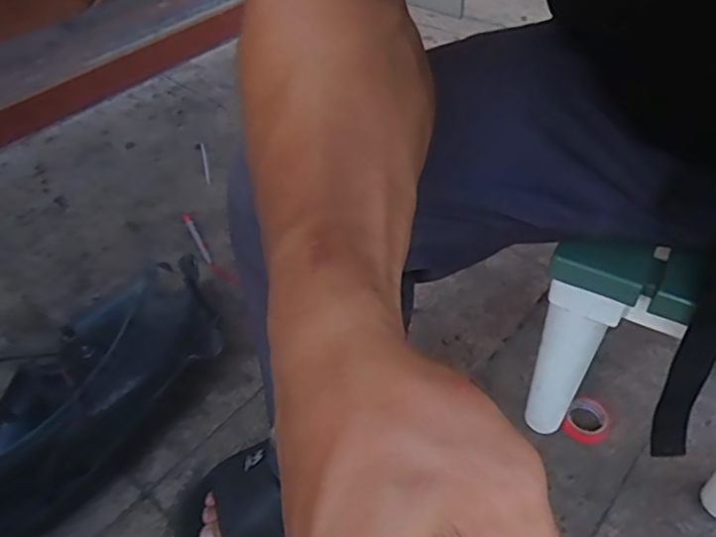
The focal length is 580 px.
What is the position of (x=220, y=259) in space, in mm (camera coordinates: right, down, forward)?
(-212, -15, 889)

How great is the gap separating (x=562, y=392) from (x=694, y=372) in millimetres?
159

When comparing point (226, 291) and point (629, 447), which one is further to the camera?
point (226, 291)

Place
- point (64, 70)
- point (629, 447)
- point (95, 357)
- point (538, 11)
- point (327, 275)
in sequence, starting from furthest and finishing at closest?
point (538, 11), point (64, 70), point (95, 357), point (629, 447), point (327, 275)

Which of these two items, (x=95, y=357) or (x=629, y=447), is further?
(x=95, y=357)

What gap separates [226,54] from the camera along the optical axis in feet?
4.392

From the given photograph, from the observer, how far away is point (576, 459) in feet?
2.164

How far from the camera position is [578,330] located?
0.525 meters

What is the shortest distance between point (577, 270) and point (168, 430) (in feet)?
1.655

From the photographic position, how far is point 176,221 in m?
0.959

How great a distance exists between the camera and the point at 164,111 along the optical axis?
1164mm

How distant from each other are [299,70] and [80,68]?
1100 millimetres

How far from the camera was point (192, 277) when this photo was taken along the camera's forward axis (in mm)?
790

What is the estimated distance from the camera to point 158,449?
68.1 centimetres

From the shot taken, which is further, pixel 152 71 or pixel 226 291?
pixel 152 71

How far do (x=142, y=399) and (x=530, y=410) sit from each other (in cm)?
47.0

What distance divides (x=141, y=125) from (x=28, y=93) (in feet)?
0.653

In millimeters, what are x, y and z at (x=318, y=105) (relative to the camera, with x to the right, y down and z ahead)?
(-15, -63, 223)

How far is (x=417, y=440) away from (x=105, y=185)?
989 millimetres

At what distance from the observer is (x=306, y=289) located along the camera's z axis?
0.174 metres

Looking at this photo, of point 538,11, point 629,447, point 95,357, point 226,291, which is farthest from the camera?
point 538,11

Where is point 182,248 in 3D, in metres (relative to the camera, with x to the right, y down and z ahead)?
(-0.282, -0.033, 0.927)

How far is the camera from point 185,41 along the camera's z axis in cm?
128.8
